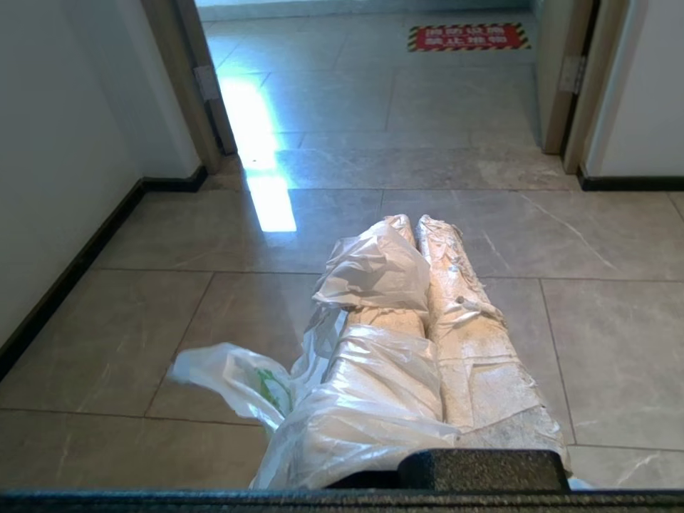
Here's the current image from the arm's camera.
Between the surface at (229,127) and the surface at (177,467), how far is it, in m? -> About 1.08 m.
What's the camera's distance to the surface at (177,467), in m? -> Approximately 0.83 m.
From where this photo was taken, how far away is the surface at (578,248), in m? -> The camera is 1.10 m from the surface at (578,248).
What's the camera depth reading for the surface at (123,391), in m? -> 0.96 m or so.
